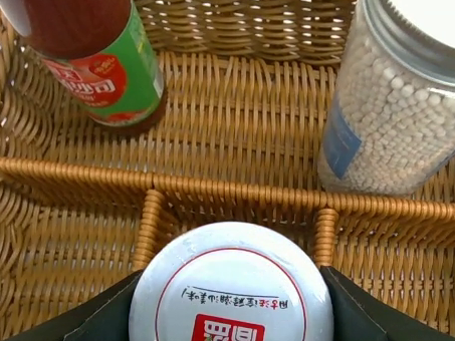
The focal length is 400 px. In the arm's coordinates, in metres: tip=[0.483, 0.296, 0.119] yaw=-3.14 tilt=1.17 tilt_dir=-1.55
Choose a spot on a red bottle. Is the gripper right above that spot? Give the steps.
Red bottle: pixel (84, 30)
Going straight down, the gripper lands at: (235, 278)
Offset right in the image ≈ -0.061 m
Offset up in the image ≈ 0.100 m
Image right, in the arm's axes = (cos(yaw), sin(yaw)) = (cos(-3.14), sin(-3.14)) = (-1.000, -0.002)
Image up, in the arm's axes = (-sin(yaw), cos(yaw)) = (0.002, -1.000)
Move = offset right · image right + offset up · image up = -0.061 · (-1.000, -0.002) + 0.100 · (0.002, -1.000) = (0.061, -0.100) m
Target = tip + move = (0.483, 0.296) + (0.061, -0.100) = (0.544, 0.196) m
Distance to move = √(0.061² + (-0.100)²) = 0.117 m
Lined up (within 0.02 m)? 0.117 ≥ 0.02, so no
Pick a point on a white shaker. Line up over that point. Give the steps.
White shaker: pixel (440, 57)
Going straight down, the gripper lands at: (235, 278)
Offset right in the image ≈ 0.056 m
Offset up in the image ≈ 0.043 m
Image right, in the arm's axes = (cos(yaw), sin(yaw)) = (cos(-3.14), sin(-3.14)) = (-1.000, -0.002)
Image up, in the arm's axes = (-sin(yaw), cos(yaw)) = (0.002, -1.000)
Move = offset right · image right + offset up · image up = 0.056 · (-1.000, -0.002) + 0.043 · (0.002, -1.000) = (-0.056, -0.043) m
Target = tip + move = (0.483, 0.296) + (-0.056, -0.043) = (0.427, 0.253) m
Distance to move = √((-0.056)² + (-0.043)²) = 0.071 m
Lined up to begin with (within 0.02 m)? 0.071 ≥ 0.02, so no
